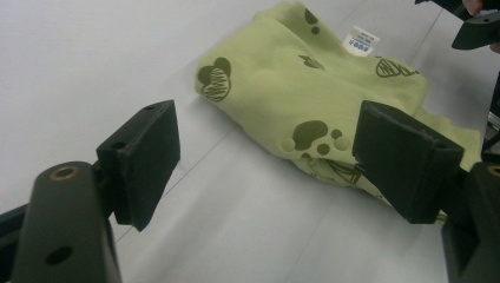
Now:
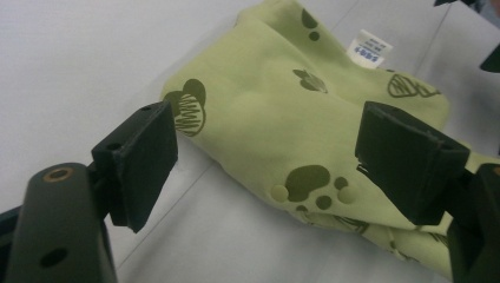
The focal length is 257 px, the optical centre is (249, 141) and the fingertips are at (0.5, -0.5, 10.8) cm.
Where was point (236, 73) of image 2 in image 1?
[254, 54]
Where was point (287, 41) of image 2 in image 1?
[293, 34]
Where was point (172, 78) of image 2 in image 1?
[206, 56]
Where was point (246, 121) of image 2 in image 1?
[262, 88]
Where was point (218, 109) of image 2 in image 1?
[240, 79]
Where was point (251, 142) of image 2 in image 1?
[266, 103]
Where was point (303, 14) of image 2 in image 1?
[306, 13]
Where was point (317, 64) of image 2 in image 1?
[318, 53]
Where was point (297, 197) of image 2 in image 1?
[302, 146]
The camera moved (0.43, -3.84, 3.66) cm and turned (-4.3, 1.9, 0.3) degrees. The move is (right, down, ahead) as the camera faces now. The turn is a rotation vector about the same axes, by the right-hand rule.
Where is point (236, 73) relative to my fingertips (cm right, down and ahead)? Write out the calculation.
Same point in image 1: (254, 54)
Lens distortion: small
Without the rotation = (254, 54) rotated by (4.3, -1.9, -0.3) degrees = (245, 32)
Shift in y = 32 - 73 = -41 px
Pixels from centre = 32 - 141 = -109 px
Depth = (focal length * move down - pixels from centre * move ahead) / shift = (257 * (-3.84) - (-109) * 3.66) / (-41) = (-986.88 - (-398.94)) / (-41) = -587.94 / (-41) = 14.3 cm
Right of the camera = (x - centre x) * depth / focal length = (236 - 249) * 14.3 / 257 = -0.7 cm
Down from the camera = (y - centre y) * depth / focal length = (73 - 141) * 14.3 / 257 = -3.8 cm
Offset = (right, down, depth) - fingertips = (-0.7, -3.8, 14.3) - (0.5, -0.5, 10.8) = (-1.2, -3.3, 3.5) cm
Between the fingers? no
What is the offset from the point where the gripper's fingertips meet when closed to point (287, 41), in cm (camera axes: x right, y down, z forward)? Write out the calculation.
Same point in image 1: (293, 34)
Lens distortion: small
Without the rotation = (293, 34) rotated by (4.3, -1.9, -0.3) degrees = (285, 11)
Shift in y = 11 - 41 = -30 px
Pixels from centre = 11 - 141 = -130 px
Depth = (focal length * move down - pixels from centre * move ahead) / shift = (257 * (-3.84) - (-130) * 3.66) / (-30) = (-986.88 - (-475.8)) / (-30) = -511.08 / (-30) = 17.0 cm
Right of the camera = (x - centre x) * depth / focal length = (287 - 249) * 17.0 / 257 = 2.5 cm
Down from the camera = (y - centre y) * depth / focal length = (41 - 141) * 17.0 / 257 = -6.6 cm
Offset = (right, down, depth) - fingertips = (2.5, -6.6, 17.0) - (0.5, -0.5, 10.8) = (2.0, -6.1, 6.2) cm
Between the fingers? no
